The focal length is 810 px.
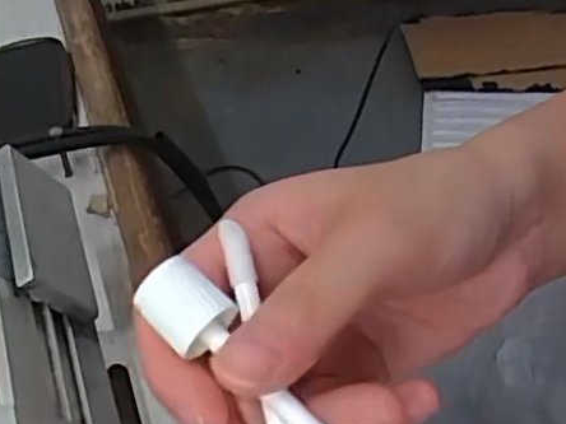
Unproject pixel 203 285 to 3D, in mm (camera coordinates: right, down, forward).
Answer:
(-20, 18, 205)

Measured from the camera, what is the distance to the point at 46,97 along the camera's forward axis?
0.438 meters

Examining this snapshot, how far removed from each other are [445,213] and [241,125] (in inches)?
52.18

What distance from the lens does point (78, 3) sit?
0.480m

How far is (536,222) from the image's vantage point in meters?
0.256

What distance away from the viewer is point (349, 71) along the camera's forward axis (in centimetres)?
158.2

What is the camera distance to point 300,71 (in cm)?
156.1

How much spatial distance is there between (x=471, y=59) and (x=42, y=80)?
1.250 metres

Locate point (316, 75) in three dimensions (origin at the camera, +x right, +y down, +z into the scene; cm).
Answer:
(6.5, -26.5, 157.0)

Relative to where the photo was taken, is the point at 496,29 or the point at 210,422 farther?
the point at 496,29

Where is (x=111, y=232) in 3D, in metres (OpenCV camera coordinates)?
(-0.081, 0.010, 0.382)

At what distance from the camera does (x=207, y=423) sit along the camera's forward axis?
7.63 inches

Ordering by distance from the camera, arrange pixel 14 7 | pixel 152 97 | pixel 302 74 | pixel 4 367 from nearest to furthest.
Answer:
pixel 4 367
pixel 14 7
pixel 152 97
pixel 302 74

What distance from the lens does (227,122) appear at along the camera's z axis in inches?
59.69

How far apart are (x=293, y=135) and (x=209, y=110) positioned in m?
0.187

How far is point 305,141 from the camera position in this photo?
1.601m

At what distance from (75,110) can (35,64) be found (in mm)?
46

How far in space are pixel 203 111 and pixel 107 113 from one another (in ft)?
3.529

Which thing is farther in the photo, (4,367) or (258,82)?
(258,82)

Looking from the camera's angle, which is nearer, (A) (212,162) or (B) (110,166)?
(B) (110,166)

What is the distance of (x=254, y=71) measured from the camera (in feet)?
5.038

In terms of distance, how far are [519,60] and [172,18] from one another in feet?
2.232

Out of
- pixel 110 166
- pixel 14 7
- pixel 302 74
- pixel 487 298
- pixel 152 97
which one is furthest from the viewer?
pixel 302 74
